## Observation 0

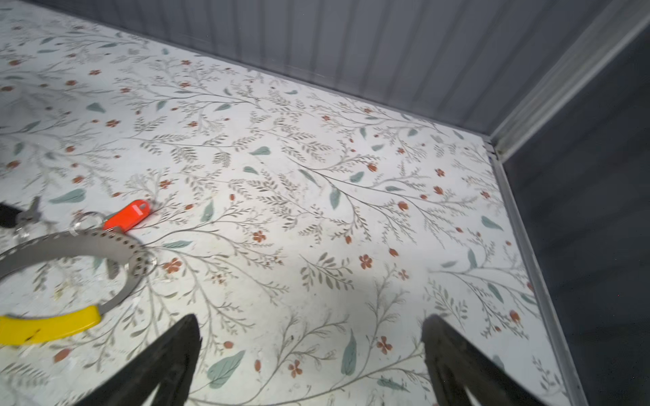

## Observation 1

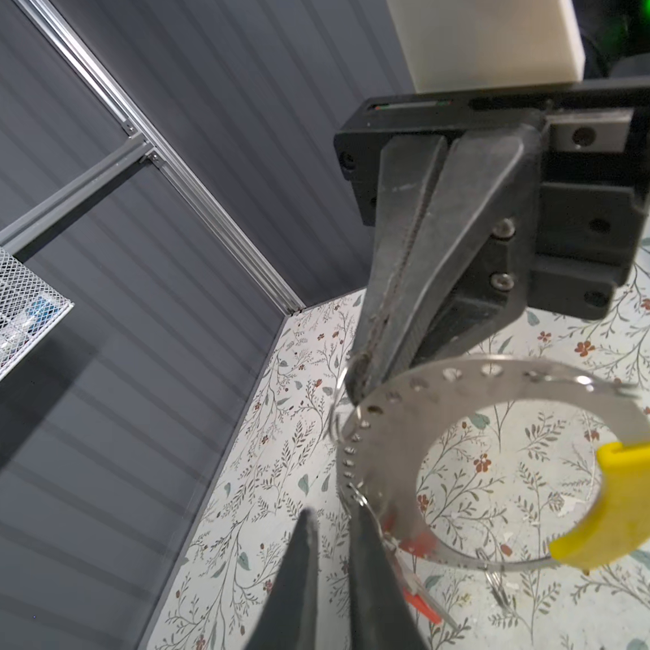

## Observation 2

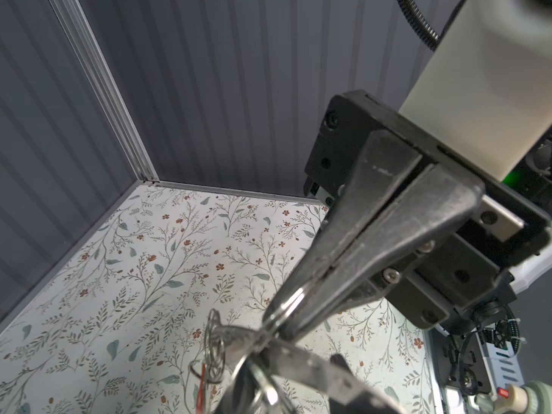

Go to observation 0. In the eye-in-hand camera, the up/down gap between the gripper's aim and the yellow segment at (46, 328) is 9 centimeters down.
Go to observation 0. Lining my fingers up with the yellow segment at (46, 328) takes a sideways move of 22 centimeters left.
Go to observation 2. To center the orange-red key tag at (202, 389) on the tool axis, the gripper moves 12 centimeters left and 26 centimeters down.
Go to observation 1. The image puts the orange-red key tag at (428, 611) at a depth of 33 centimeters.
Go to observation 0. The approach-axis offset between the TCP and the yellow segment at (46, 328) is 6 centimeters.
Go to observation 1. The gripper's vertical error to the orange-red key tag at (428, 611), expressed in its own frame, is 28 centimeters down.
